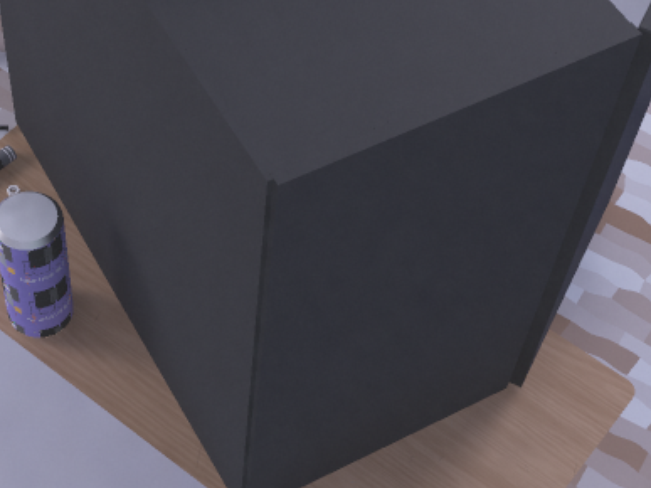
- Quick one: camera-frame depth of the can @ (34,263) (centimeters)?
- 107.1 centimeters
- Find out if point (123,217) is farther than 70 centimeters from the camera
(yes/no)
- yes
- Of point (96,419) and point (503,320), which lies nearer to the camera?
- point (503,320)
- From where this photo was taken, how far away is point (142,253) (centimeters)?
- 105.7 centimeters
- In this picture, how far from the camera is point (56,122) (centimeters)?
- 114.1 centimeters
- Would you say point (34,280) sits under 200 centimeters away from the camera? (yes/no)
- yes
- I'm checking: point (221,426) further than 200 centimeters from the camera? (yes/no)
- no
